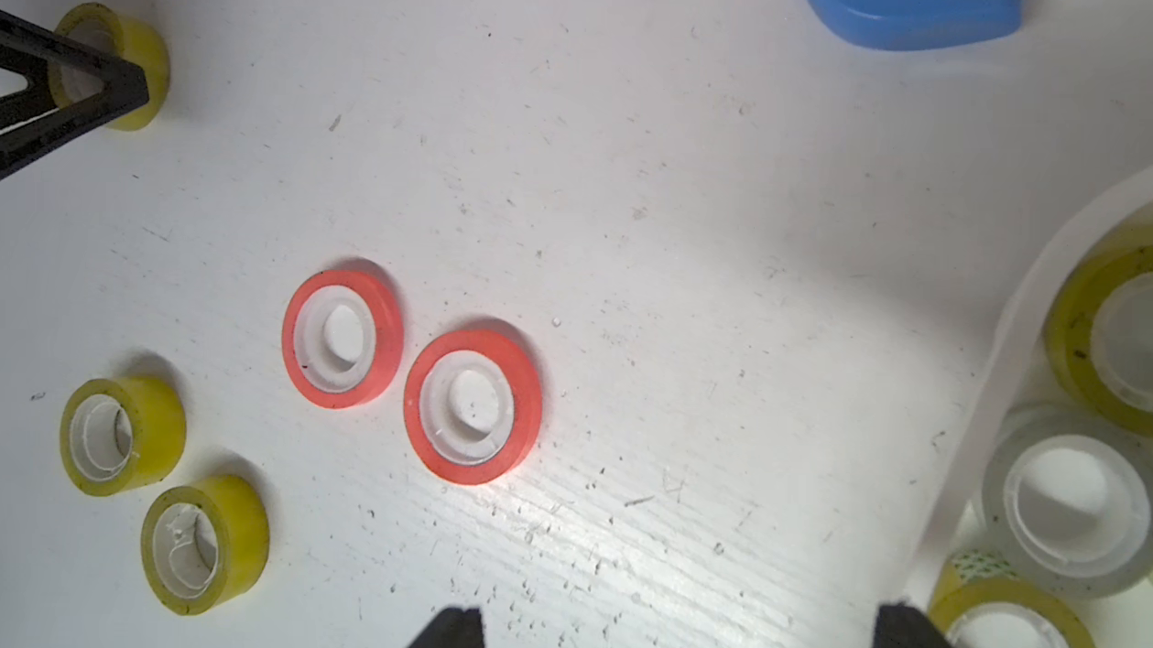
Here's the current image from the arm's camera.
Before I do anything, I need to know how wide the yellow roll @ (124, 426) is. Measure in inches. 2.0 inches.
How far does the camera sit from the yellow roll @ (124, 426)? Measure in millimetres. 271 millimetres.
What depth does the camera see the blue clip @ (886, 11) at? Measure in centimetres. 17.9 centimetres.
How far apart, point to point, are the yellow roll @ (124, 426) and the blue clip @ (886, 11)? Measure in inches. 13.5 inches.
